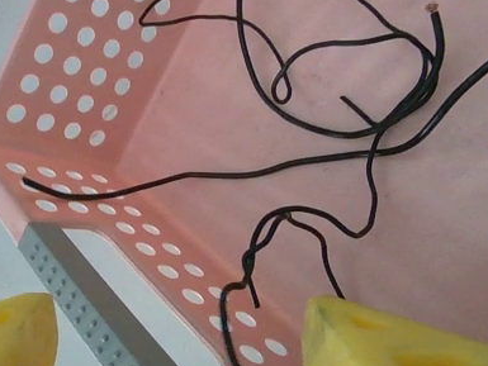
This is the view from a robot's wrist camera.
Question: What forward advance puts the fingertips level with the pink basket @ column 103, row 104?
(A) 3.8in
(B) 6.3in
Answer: B

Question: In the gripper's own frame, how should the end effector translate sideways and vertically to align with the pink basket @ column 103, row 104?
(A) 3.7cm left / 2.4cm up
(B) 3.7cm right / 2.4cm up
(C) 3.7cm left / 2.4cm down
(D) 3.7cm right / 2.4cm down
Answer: C

